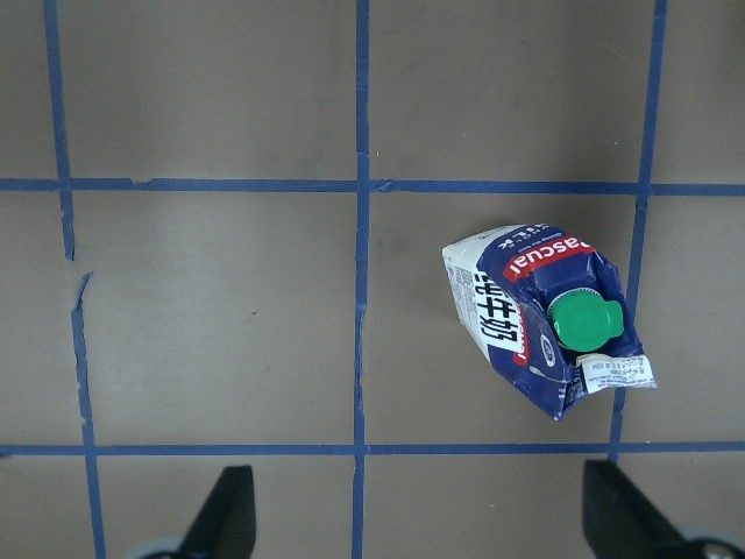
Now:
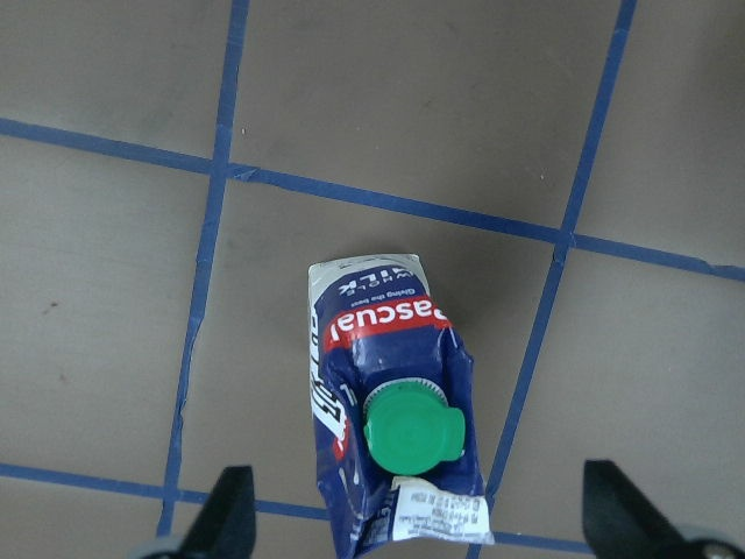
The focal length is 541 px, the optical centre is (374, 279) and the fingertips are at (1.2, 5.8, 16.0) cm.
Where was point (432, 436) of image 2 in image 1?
[600, 322]
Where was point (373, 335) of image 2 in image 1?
[542, 266]
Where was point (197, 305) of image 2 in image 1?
[361, 294]
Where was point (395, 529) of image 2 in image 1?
[588, 386]
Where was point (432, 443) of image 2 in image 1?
[601, 326]
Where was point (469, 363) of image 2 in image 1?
[615, 271]
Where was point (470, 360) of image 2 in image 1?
[615, 268]
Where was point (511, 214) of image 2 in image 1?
[596, 178]
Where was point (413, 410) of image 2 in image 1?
[584, 307]
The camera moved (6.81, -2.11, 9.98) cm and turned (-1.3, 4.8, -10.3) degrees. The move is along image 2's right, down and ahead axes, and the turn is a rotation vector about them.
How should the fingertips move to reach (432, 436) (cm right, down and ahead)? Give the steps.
Match in image 1: (600, 322)
Lens distortion: small
Corrected for the turn = (600, 322) rotated by (1.3, -4.8, 10.3) degrees = (538, 343)
Parallax in x = 538 - 432 = 106 px
Pixels from centre = 538 - 374 = 164 px
Depth = (focal length · move right - pixels from centre · move ahead) / parallax = (541 · 6.81 - 164 · 9.98) / 106 = (3684.21 - 1636.72) / 106 = 2047.49 / 106 = 19.3 cm
Right of the camera = (x - centre x) · depth / focal length = (432 - 374) · 19.3 / 541 = 2.1 cm
Down from the camera = (y - centre y) · depth / focal length = (436 - 279) · 19.3 / 541 = 5.6 cm
Offset = (right, down, depth) - fingertips = (2.1, 5.6, 19.3) - (1.2, 5.8, 16.0) = (0.9, -0.2, 3.3) cm
If I closed now, would that point be between the fingertips? no
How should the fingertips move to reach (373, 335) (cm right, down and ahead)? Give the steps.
Match in image 1: (542, 266)
Lens distortion: small
Corrected for the turn = (542, 266) rotated by (1.3, -4.8, 10.3) degrees = (494, 280)
Parallax in x = 494 - 373 = 121 px
Pixels from centre = 494 - 374 = 120 px
Depth = (focal length · move right - pixels from centre · move ahead) / parallax = (541 · 6.81 - 120 · 9.98) / 121 = (3684.21 - 1197.6) / 121 = 2486.61 / 121 = 20.6 cm
Right of the camera = (x - centre x) · depth / focal length = (373 - 374) · 20.6 / 541 = 0.0 cm
Down from the camera = (y - centre y) · depth / focal length = (335 - 279) · 20.6 / 541 = 2.1 cm
Offset = (right, down, depth) - fingertips = (0.0, 2.1, 20.6) - (1.2, 5.8, 16.0) = (-1.2, -3.7, 4.6) cm
If I closed now, would that point be between the fingertips? no
